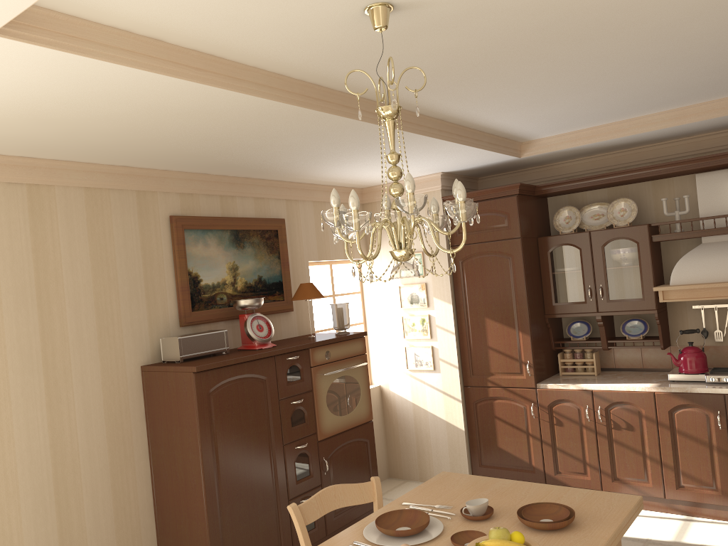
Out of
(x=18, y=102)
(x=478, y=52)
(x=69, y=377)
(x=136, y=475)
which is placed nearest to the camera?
(x=18, y=102)

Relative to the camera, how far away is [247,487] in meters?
3.57

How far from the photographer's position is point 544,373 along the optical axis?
188 inches

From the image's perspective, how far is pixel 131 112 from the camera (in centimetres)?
261

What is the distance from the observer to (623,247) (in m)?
4.50

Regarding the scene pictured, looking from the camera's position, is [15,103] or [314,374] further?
[314,374]

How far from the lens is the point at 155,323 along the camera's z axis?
374 centimetres

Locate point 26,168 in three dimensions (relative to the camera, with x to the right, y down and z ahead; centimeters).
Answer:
(-171, -53, 320)

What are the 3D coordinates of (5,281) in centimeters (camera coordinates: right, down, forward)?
(-176, 4, 309)

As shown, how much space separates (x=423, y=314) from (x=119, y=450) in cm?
255

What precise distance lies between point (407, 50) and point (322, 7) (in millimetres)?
557

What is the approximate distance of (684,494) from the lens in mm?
4058

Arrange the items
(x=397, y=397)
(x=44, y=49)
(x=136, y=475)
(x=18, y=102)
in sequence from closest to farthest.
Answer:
1. (x=44, y=49)
2. (x=18, y=102)
3. (x=136, y=475)
4. (x=397, y=397)

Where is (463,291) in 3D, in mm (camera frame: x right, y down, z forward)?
(785, 143, 4956)

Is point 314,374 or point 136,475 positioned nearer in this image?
point 136,475

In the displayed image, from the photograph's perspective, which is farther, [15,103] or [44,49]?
[15,103]

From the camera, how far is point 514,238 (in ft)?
15.4

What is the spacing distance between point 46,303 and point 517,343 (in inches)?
125

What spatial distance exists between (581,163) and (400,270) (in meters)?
3.40

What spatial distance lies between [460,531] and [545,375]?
2705 millimetres

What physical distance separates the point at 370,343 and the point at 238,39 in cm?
361

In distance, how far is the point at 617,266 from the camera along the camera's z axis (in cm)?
453

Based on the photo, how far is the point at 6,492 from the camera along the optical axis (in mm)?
3017
